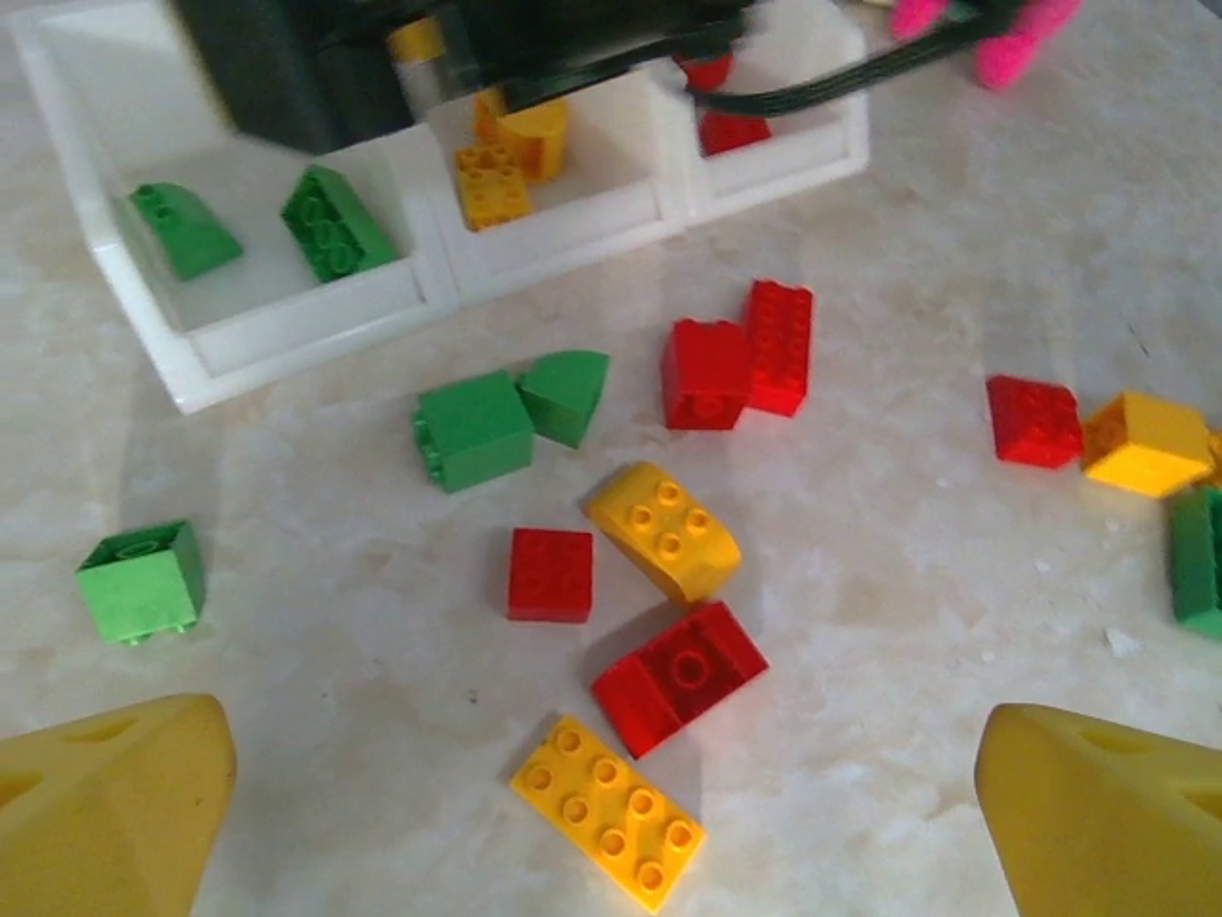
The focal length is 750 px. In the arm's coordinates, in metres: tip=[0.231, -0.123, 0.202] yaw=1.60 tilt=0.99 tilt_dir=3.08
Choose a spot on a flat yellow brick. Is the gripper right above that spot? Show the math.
Flat yellow brick: pixel (608, 810)
Going straight down, the gripper lands at: (523, 842)
Error right in the image ≈ 0.028 m
Error up in the image ≈ 0.010 m
Image right, in the arm's axes = (cos(yaw), sin(yaw)) = (cos(1.60), sin(1.60)) = (-0.029, 1.000)
Image up, in the arm's axes = (-sin(yaw), cos(yaw)) = (-1.000, -0.029)
Move = error right × image right + error up × image up = 0.028 × (-0.029, 1.000) + 0.010 × (-1.000, -0.029) = (-0.011, 0.028) m
New position = tip + move = (0.231, -0.123) + (-0.011, 0.028) = (0.220, -0.095) m
Distance to move = √((-0.011)² + 0.028²) = 0.030 m
Lined up (within 0.02 m)? 0.030 ≥ 0.02, so no
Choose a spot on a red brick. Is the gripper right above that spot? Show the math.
Red brick: pixel (678, 675)
Going straight down, the gripper lands at: (523, 842)
Error right in the image ≈ 0.052 m
Error up in the image ≈ 0.055 m
Image right, in the arm's axes = (cos(yaw), sin(yaw)) = (cos(1.60), sin(1.60)) = (-0.029, 1.000)
Image up, in the arm's axes = (-sin(yaw), cos(yaw)) = (-1.000, -0.029)
Move = error right × image right + error up × image up = 0.052 × (-0.029, 1.000) + 0.055 × (-1.000, -0.029) = (-0.057, 0.050) m
New position = tip + move = (0.231, -0.123) + (-0.057, 0.050) = (0.174, -0.073) m
Distance to move = √((-0.057)² + 0.050²) = 0.076 m
Lined up (within 0.02 m)? 0.076 ≥ 0.02, so no
